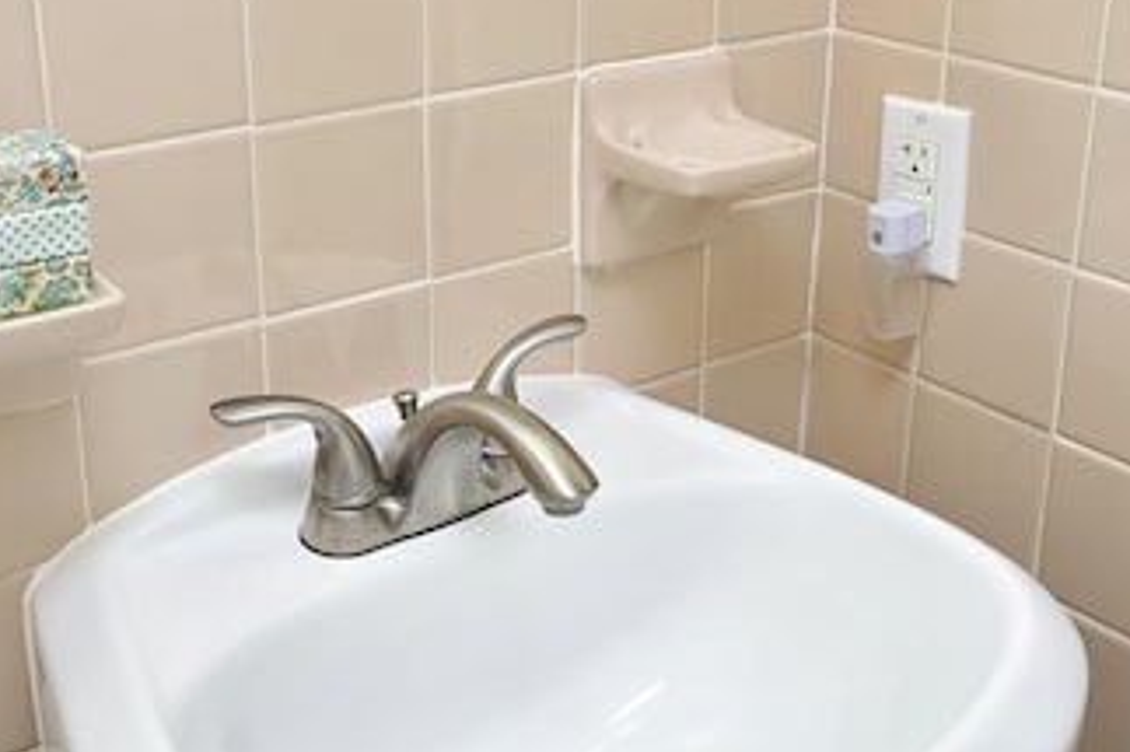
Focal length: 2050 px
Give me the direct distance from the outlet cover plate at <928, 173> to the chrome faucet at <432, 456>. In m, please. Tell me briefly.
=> They're about 0.351 m apart.
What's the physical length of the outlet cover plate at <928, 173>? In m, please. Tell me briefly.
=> Looks like 0.106 m.
